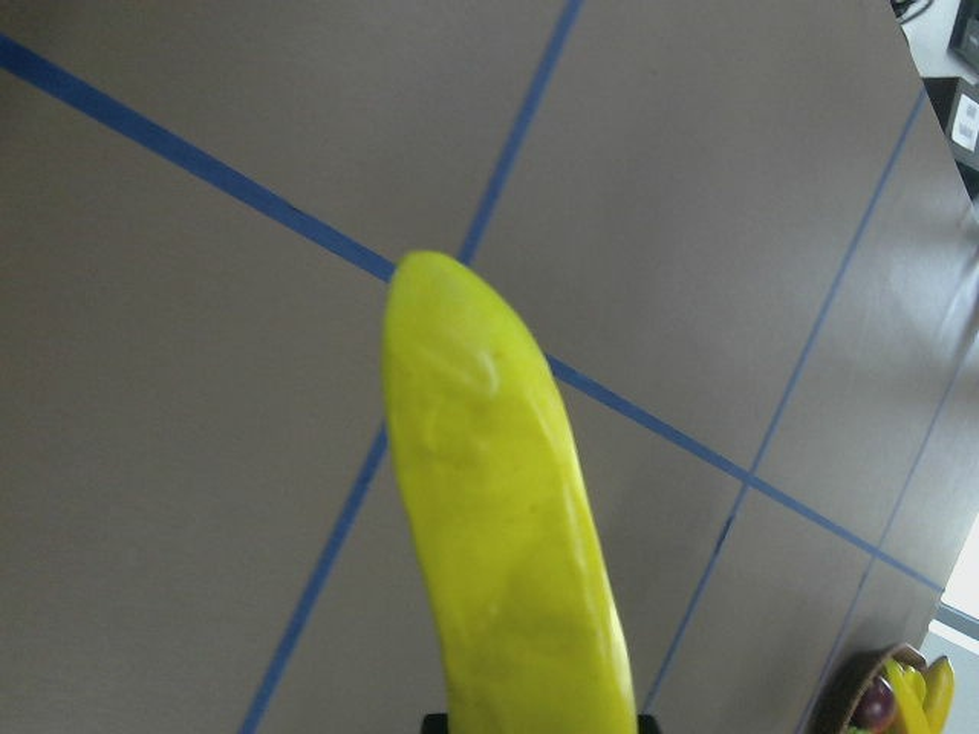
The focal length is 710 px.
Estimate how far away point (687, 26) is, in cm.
44.0
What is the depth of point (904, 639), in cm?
110.6
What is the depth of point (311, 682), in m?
0.395
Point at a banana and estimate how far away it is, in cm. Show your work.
Pixel: (536, 661)
Edges: (408, 518), (582, 480)
Size in the image = √((582 − 408)² + (518 − 480)²) = 178 px
True size ≈ 3.8 cm
Distance = focal length × true size ÷ size in the image = 710 × 3.8 ÷ 178 = 15.2 cm
